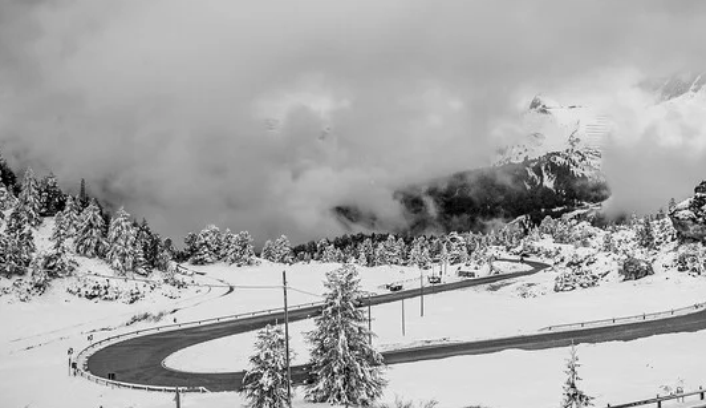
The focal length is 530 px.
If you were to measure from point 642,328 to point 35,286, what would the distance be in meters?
81.6

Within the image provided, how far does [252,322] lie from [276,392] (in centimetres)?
4619

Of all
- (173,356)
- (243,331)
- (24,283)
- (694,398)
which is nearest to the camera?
(694,398)

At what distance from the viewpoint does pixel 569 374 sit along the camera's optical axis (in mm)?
23387

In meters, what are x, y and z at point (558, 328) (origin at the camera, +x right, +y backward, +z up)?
(22.40, -53.47, -13.49)

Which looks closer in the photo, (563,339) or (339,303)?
(339,303)

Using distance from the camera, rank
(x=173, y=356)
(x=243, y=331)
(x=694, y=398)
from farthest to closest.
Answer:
(x=243, y=331)
(x=173, y=356)
(x=694, y=398)

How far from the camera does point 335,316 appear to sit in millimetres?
31246

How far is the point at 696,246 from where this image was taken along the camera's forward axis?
6675 cm

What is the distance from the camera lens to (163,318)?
8429cm

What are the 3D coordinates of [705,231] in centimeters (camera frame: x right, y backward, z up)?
(5038, -6702, -398)

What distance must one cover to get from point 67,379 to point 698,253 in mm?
73491

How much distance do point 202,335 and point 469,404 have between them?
44.7 metres

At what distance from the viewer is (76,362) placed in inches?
2214

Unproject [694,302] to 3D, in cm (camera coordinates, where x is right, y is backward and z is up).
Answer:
(4063, -5584, -1168)

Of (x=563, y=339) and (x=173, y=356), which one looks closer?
(x=563, y=339)

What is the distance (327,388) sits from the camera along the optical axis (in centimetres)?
3068

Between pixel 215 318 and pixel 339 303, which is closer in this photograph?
pixel 339 303

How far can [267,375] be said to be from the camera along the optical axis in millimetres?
30803

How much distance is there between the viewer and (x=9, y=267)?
8481 centimetres

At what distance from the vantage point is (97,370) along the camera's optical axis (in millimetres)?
53809

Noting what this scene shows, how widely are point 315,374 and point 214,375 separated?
21.0 m

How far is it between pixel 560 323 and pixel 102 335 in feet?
184
